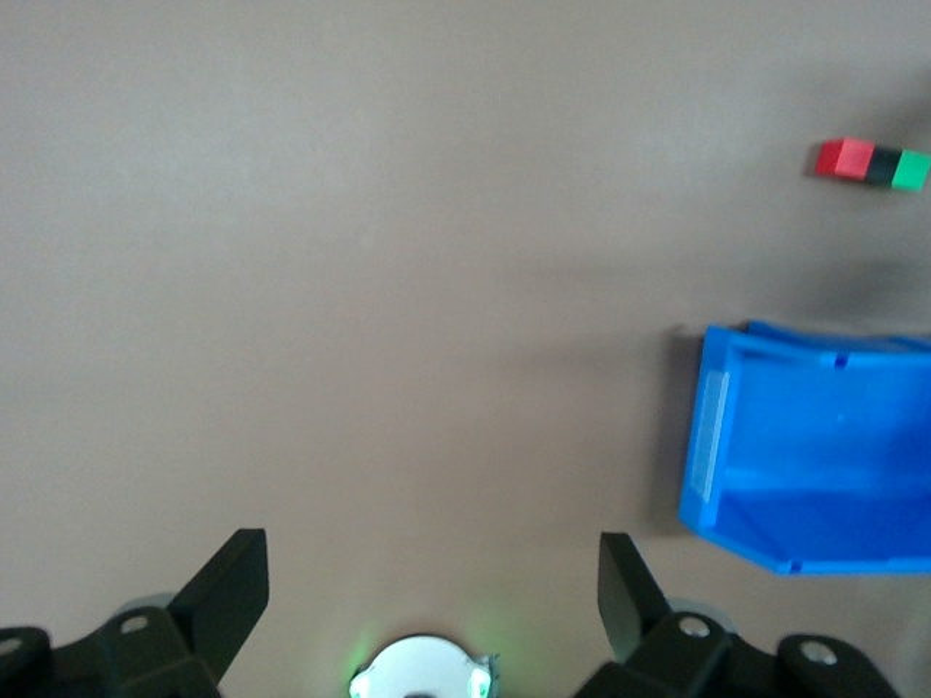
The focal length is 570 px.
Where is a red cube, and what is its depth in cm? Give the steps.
Location: (845, 156)
Edge pixels: (842, 176), (847, 139)
Apparent size = sqrt((847 - 842)^2 + (176 - 139)^2) = 37 px
Real size: about 3.7 cm
Depth = focal length * real size / apparent size = 570 * 3.7 / 37 = 57.0 cm
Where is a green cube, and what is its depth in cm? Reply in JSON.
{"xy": [909, 182], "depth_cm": 58.5}
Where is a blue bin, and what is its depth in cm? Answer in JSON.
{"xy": [809, 464], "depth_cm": 71.4}
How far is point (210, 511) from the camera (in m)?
0.685
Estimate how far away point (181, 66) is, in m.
0.560
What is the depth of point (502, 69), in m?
0.580
